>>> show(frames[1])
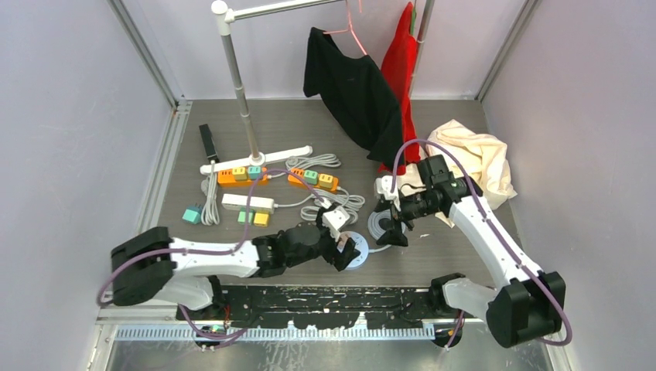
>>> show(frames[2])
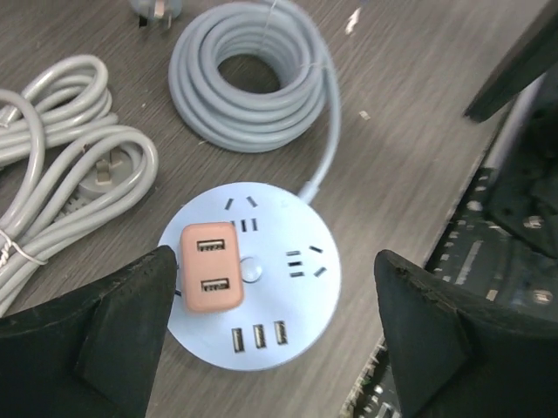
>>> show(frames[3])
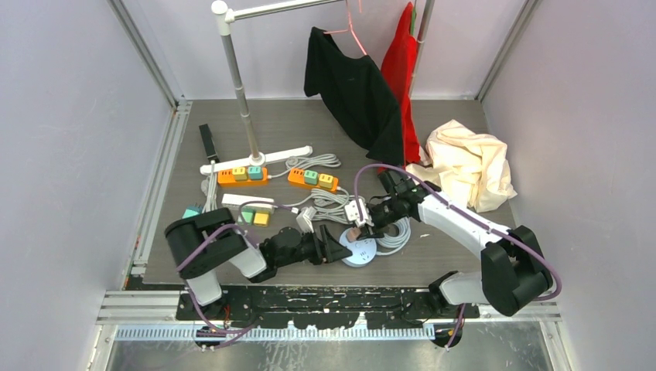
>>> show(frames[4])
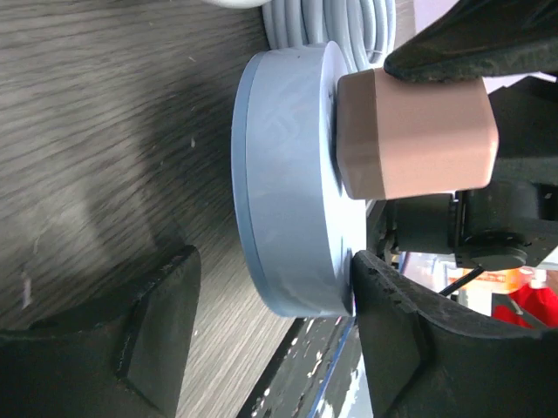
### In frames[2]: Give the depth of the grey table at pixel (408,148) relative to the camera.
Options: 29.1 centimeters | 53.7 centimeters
29.1 centimeters

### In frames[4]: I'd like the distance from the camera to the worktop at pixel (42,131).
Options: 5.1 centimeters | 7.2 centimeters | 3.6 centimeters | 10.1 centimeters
10.1 centimeters

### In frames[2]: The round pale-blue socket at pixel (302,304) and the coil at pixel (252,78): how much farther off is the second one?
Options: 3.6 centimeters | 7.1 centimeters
7.1 centimeters

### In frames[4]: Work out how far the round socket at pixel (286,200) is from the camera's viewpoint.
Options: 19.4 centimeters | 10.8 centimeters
10.8 centimeters

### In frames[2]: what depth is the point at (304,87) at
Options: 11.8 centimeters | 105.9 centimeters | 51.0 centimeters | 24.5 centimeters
24.5 centimeters

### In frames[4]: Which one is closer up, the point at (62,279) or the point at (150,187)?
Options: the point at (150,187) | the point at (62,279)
the point at (62,279)

